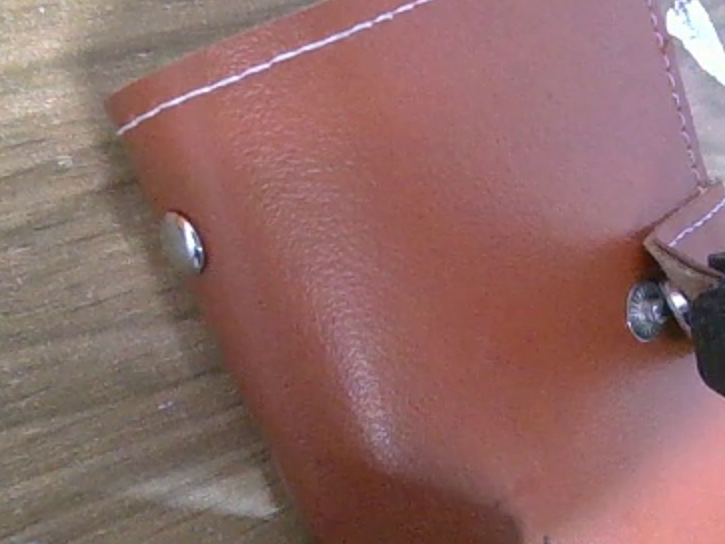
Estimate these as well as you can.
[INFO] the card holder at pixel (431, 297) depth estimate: 9 centimeters
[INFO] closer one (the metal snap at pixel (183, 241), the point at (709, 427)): the metal snap at pixel (183, 241)
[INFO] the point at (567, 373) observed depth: 10 centimeters
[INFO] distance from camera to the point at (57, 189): 8 centimeters
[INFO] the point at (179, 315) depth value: 9 centimeters
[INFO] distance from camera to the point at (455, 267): 9 centimeters
